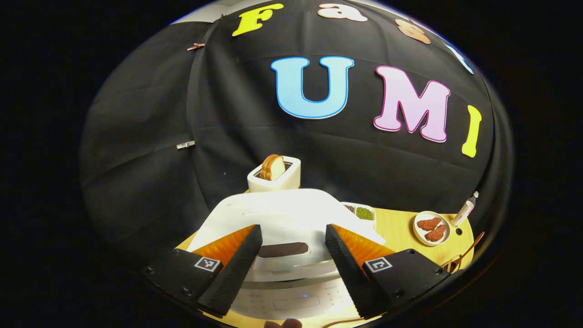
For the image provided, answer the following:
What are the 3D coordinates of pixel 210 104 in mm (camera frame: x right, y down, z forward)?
(-421, -367, 600)

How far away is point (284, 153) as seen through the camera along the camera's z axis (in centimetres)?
61.1

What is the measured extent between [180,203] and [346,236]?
0.96 metres

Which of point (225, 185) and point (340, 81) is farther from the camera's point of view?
point (225, 185)

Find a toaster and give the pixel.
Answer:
[274, 185]

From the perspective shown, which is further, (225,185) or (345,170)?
(225,185)

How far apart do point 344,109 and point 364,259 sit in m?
0.51

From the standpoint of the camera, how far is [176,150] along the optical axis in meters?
0.62

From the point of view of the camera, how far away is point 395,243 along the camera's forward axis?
316mm

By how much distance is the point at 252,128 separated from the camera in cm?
60.1

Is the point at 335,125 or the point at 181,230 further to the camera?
the point at 181,230

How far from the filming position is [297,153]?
1.946 ft

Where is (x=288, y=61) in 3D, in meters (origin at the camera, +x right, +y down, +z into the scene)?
(-0.015, -0.467, 0.422)

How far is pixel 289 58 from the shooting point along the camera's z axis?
41.4cm

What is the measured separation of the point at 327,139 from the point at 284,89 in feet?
0.91

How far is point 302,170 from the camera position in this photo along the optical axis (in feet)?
2.02

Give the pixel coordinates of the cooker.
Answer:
(291, 228)

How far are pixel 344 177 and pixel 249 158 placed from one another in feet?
1.46

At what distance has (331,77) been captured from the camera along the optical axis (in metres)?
0.42
